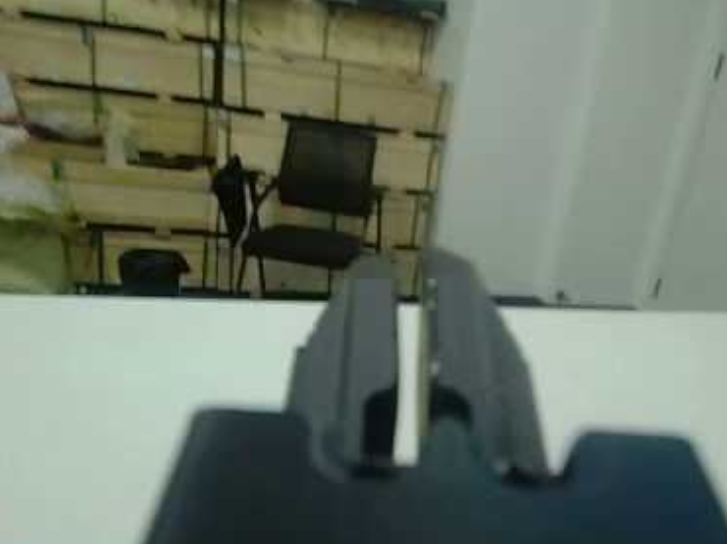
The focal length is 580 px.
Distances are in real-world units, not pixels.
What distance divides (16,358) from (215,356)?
0.525ft

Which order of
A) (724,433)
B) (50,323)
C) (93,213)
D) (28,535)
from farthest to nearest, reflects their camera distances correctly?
(93,213) > (50,323) > (724,433) > (28,535)

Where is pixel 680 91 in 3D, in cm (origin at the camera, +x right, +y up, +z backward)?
(157.5, 89.7, -284.4)

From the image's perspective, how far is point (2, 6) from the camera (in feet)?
8.87

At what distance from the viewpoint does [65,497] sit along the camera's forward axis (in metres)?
0.34

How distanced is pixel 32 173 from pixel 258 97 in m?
1.02

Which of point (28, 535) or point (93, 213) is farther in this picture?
point (93, 213)

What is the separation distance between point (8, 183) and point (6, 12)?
0.96 meters

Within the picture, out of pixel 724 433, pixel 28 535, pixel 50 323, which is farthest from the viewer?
pixel 50 323

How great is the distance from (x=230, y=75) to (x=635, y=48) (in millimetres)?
1926

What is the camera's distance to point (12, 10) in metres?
2.71

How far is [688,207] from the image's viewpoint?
2.91 meters

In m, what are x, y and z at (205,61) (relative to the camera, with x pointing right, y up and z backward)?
(-0.740, 0.986, -2.871)

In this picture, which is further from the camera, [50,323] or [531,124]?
[531,124]

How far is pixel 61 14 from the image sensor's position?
9.010 feet

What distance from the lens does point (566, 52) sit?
9.039 ft

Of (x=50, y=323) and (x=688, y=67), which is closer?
(x=50, y=323)

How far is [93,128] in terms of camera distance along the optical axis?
9.309 ft

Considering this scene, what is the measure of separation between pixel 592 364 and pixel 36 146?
2.67 m

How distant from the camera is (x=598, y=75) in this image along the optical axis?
2.79 metres

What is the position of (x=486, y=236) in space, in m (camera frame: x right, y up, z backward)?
(0.633, 0.181, -2.965)

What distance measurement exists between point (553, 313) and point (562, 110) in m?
2.31

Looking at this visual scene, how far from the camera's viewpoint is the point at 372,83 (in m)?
2.89
